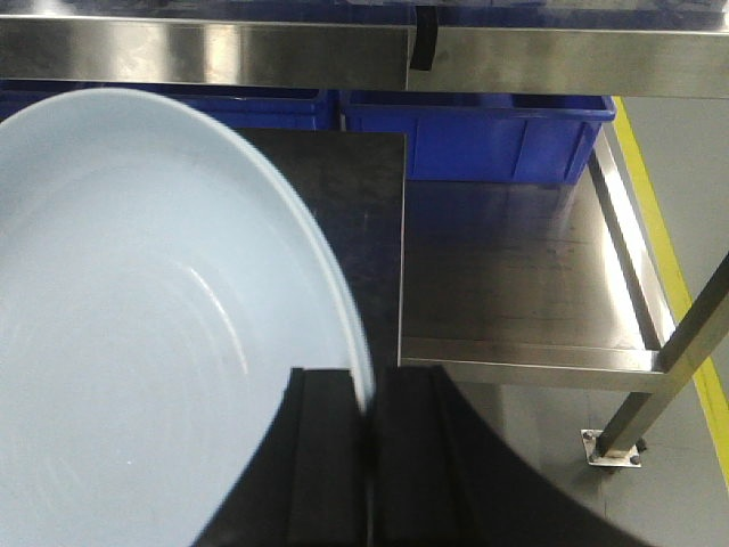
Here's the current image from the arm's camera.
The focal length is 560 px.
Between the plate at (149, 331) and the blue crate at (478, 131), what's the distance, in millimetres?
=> 934 mm.
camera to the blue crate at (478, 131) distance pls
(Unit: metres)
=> 1.035 m.
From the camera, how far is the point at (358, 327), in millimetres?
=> 119 mm.
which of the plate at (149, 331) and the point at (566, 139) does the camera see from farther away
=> The point at (566, 139).
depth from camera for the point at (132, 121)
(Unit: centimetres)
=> 16.2 cm.
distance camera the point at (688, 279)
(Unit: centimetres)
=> 144.0 cm.
